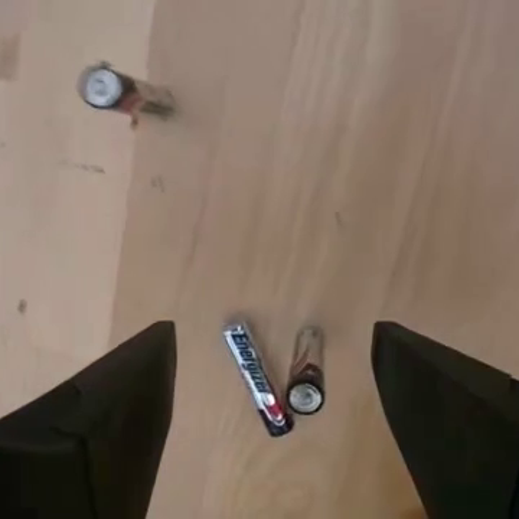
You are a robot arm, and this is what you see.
**Question:** Give the vertical distance between the gripper's pointing direction and the silver-and-black cylindrical battery seen at [304, 379] in the hand-mounted camera view.
**Answer:** 0.5 in down

